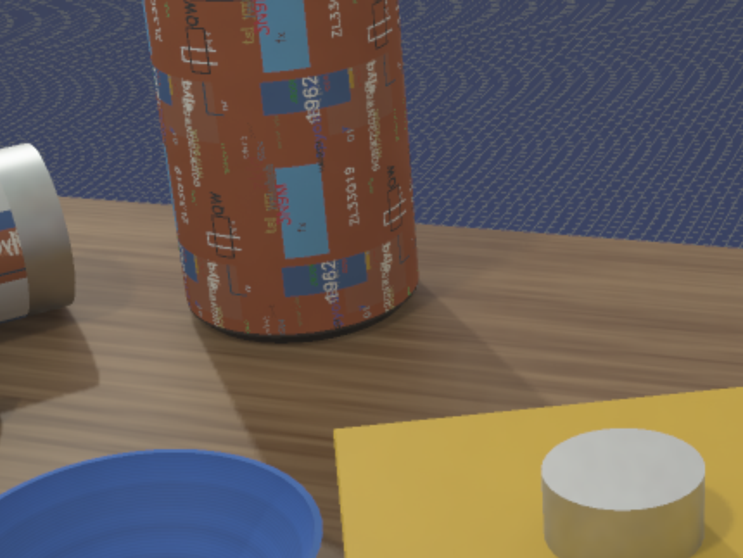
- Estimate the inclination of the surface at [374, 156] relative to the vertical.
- 0°
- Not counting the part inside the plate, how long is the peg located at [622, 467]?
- 0.6 inches
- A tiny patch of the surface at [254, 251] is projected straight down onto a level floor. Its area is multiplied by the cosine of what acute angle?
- 90°
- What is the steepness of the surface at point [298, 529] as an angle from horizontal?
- 55°
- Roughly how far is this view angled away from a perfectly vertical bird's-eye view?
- 67°
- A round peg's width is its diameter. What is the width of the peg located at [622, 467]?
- 1.2 inches
